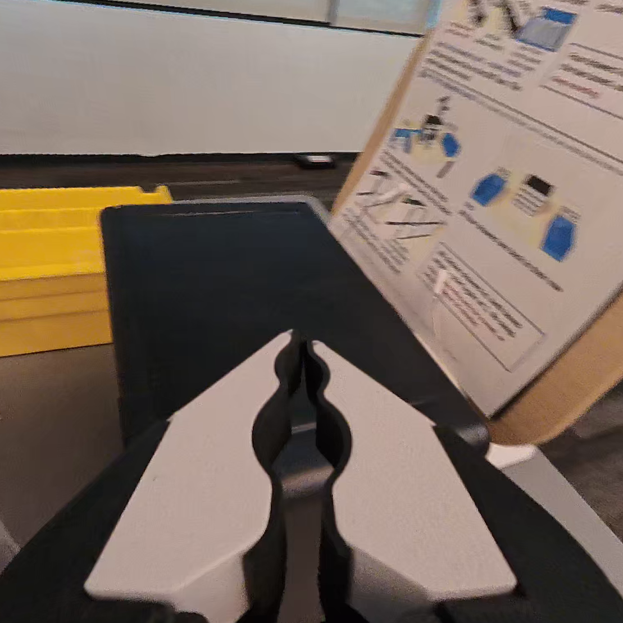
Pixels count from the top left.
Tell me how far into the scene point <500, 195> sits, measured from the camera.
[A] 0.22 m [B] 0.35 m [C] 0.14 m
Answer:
B
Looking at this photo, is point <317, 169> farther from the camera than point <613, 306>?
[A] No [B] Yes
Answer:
B
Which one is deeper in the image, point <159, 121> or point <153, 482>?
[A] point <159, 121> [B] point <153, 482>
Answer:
A
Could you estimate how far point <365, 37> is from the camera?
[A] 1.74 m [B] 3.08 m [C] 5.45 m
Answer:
B
